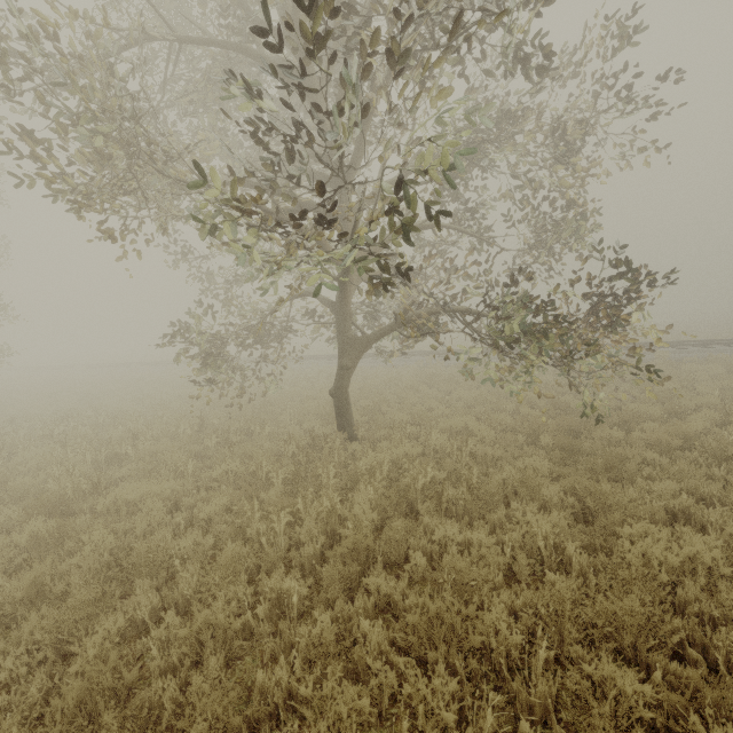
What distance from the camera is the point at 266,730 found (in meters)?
3.04

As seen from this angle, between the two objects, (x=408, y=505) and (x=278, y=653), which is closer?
(x=278, y=653)

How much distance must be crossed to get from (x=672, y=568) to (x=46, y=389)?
29647 mm

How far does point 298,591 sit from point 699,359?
20.0 m

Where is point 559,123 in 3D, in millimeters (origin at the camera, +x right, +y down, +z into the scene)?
(4046, -5102, 7684)

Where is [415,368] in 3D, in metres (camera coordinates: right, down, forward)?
(2.68, 0.09, 20.20)

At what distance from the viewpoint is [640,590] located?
153 inches

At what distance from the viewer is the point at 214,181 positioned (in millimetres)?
3527

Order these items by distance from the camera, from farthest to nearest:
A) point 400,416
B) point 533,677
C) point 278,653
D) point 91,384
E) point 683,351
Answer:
point 91,384, point 683,351, point 400,416, point 278,653, point 533,677

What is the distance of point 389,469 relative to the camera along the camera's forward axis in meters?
7.46

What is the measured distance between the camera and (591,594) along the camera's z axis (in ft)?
11.6

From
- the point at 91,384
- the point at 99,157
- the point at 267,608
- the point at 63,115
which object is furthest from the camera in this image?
the point at 91,384

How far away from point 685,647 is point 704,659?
0.50ft

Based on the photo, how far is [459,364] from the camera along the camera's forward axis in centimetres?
1911

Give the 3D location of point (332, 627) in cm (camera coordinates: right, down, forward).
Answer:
(-34, 259, 364)

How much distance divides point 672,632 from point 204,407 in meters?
15.1

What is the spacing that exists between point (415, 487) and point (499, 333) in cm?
311

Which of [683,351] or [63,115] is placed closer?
[63,115]

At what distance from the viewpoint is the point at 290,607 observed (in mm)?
3973

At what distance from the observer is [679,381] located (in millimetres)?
12555

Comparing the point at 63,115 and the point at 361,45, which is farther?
the point at 63,115

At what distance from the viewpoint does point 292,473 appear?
6859 millimetres

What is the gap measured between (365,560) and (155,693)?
261 cm
